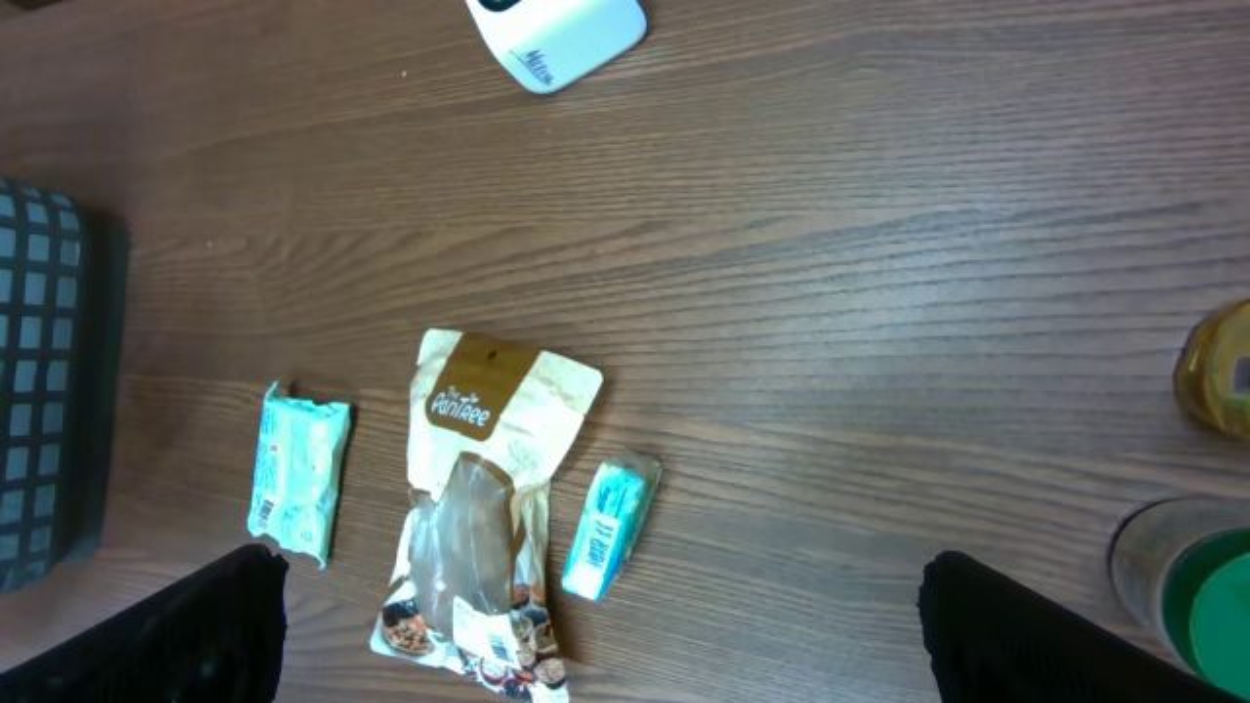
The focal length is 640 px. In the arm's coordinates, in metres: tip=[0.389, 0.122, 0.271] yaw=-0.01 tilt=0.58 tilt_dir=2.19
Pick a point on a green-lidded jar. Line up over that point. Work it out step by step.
Green-lidded jar: pixel (1182, 543)
Spot straight below the gripper: (800, 426)
Offset right in the picture ≈ 0.149 m
Offset up in the picture ≈ -0.035 m
Picture right, in the arm's axes = (cos(yaw), sin(yaw)) = (cos(-0.01), sin(-0.01)) = (1.000, -0.010)
Picture up, in the arm's axes = (-sin(yaw), cos(yaw)) = (0.010, 1.000)
Move = offset right × picture right + offset up × picture up = 0.149 × (1.000, -0.010) + (-0.035) × (0.010, 1.000) = (0.149, -0.036) m
Target = tip + move = (0.389, 0.122) + (0.149, -0.036) = (0.538, 0.086) m
Length of the move = √(0.149² + (-0.036)²) = 0.153 m
Lined up before the move (within 0.02 m)? 0.153 ≥ 0.02, so no
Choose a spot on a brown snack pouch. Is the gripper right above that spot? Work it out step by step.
Brown snack pouch: pixel (500, 399)
Spot straight below the gripper: (800, 426)
Offset right in the picture ≈ -0.167 m
Offset up in the picture ≈ 0.013 m
Picture right, in the arm's axes = (cos(yaw), sin(yaw)) = (cos(-0.01), sin(-0.01)) = (1.000, -0.010)
Picture up, in the arm's axes = (-sin(yaw), cos(yaw)) = (0.010, 1.000)
Move = offset right × picture right + offset up × picture up = -0.167 × (1.000, -0.010) + 0.013 × (0.010, 1.000) = (-0.167, 0.015) m
Target = tip + move = (0.389, 0.122) + (-0.167, 0.015) = (0.222, 0.137) m
Length of the move = √((-0.167)² + 0.015²) = 0.168 m
Lined up (within 0.02 m)? 0.168 ≥ 0.02, so no
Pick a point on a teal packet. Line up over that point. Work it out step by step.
Teal packet: pixel (305, 428)
Spot straight below the gripper: (800, 426)
Offset right in the picture ≈ -0.346 m
Offset up in the picture ≈ -0.013 m
Picture right, in the arm's axes = (cos(yaw), sin(yaw)) = (cos(-0.01), sin(-0.01)) = (1.000, -0.010)
Picture up, in the arm's axes = (-sin(yaw), cos(yaw)) = (0.010, 1.000)
Move = offset right × picture right + offset up × picture up = -0.346 × (1.000, -0.010) + (-0.013) × (0.010, 1.000) = (-0.346, -0.010) m
Target = tip + move = (0.389, 0.122) + (-0.346, -0.010) = (0.043, 0.112) m
Length of the move = √((-0.346)² + (-0.010)²) = 0.346 m
Lined up before the move (within 0.02 m)? 0.346 ≥ 0.02, so no
